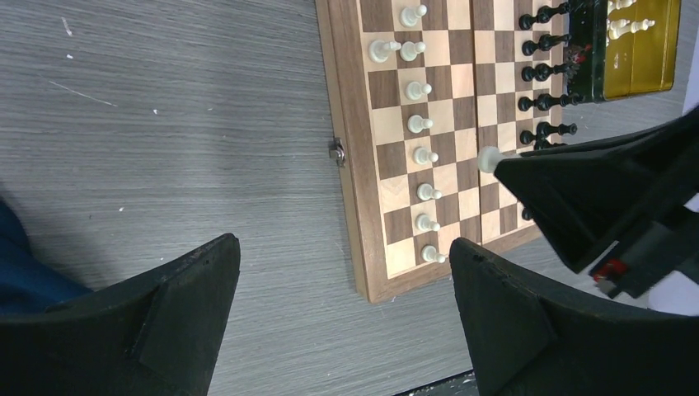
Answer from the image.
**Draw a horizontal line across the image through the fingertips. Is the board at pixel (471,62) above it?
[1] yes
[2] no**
[1] yes

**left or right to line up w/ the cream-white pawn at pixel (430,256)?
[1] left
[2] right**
[2] right

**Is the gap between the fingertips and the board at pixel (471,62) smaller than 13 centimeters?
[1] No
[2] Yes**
[1] No

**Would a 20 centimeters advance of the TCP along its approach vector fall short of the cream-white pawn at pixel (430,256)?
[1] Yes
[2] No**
[2] No

